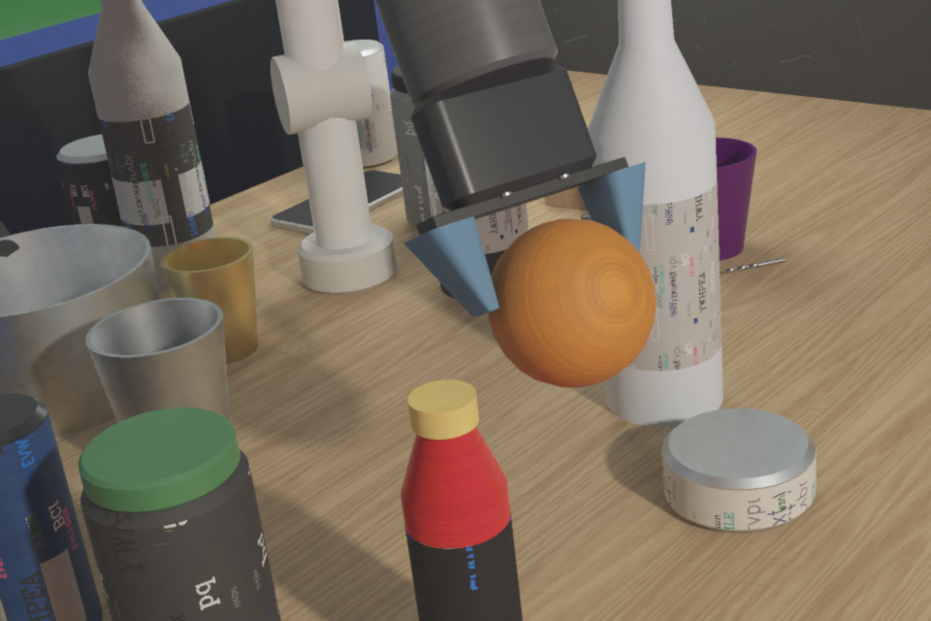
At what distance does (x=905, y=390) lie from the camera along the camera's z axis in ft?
2.772

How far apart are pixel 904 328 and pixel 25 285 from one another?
65.9 centimetres

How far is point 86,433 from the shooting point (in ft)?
2.992

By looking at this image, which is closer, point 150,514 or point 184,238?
point 150,514

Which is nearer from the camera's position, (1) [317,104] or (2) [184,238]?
(1) [317,104]

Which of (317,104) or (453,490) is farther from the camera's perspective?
(317,104)

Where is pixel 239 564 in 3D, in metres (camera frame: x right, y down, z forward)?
(-0.103, 0.115, 0.600)

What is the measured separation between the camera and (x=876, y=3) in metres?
1.350

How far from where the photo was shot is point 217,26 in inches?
65.84

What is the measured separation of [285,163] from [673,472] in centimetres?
116.7

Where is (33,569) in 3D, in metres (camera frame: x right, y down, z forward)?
(-0.216, 0.129, 0.661)

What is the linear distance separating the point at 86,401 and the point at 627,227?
0.453 meters

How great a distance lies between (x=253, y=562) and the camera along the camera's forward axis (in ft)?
2.000

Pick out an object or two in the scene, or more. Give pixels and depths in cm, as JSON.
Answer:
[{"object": "jar", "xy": [176, 520], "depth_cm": 57.4}, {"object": "bottle", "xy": [457, 512], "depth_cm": 57.2}]

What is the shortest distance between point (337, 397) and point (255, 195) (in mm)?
472

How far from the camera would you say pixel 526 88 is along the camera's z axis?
60.9 cm

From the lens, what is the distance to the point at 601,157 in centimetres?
78.0

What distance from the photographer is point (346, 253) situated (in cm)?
107.0
